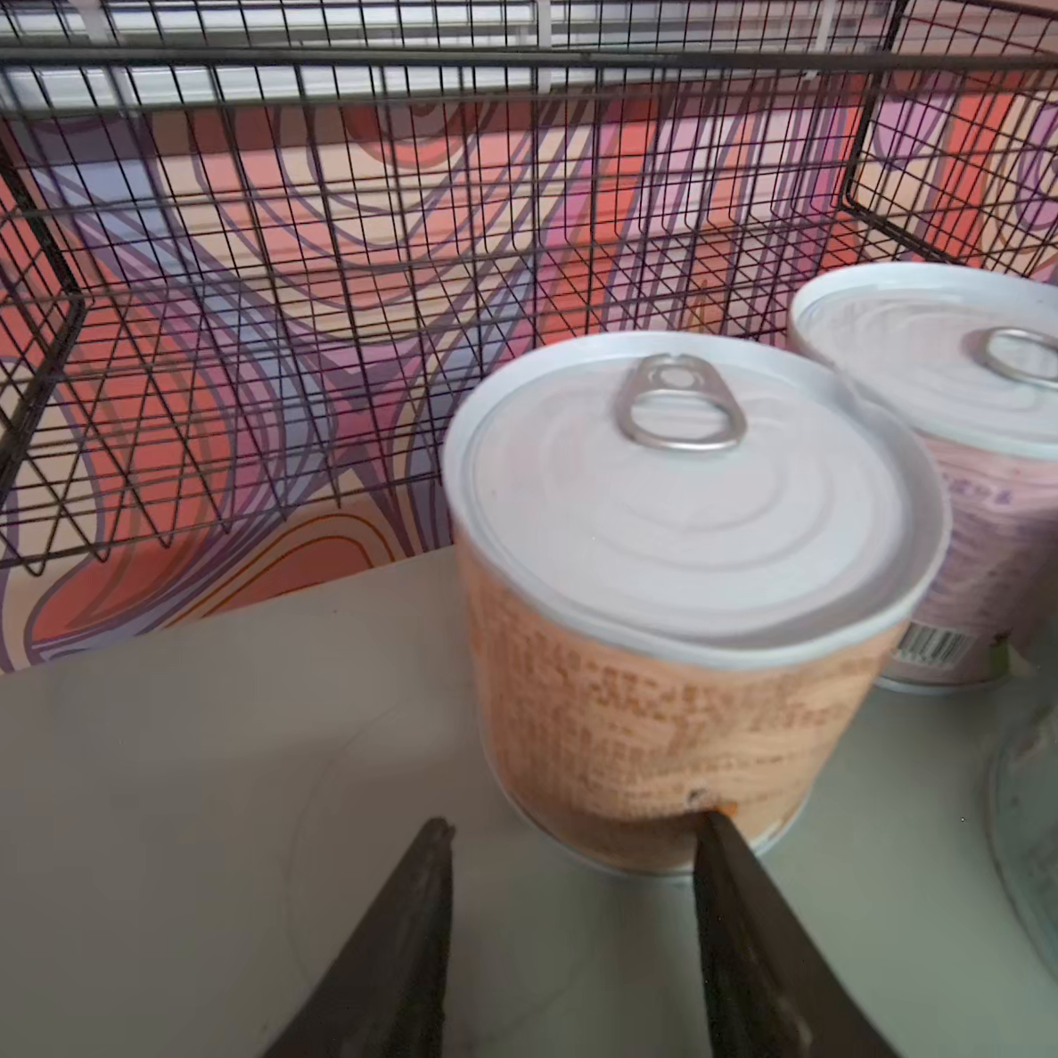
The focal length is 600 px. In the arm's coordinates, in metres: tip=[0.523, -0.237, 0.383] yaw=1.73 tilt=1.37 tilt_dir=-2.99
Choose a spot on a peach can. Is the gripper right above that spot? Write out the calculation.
Peach can: pixel (675, 637)
Spot straight below the gripper: (566, 905)
Offset right in the image ≈ 0.012 m
Offset up in the image ≈ 0.003 m
Image right, in the arm's axes = (cos(yaw), sin(yaw)) = (cos(1.73), sin(1.73)) = (-0.159, 0.987)
Image up, in the arm's axes = (-sin(yaw), cos(yaw)) = (-0.987, -0.159)
Move = offset right × image right + offset up × image up = 0.012 × (-0.159, 0.987) + 0.003 × (-0.987, -0.159) = (-0.005, 0.011) m
Target = tip + move = (0.523, -0.237) + (-0.005, 0.011) = (0.518, -0.226) m
Distance to move = √((-0.005)² + 0.011²) = 0.012 m
Lined up (within 0.02 m)? 0.012 < 0.02, so yes
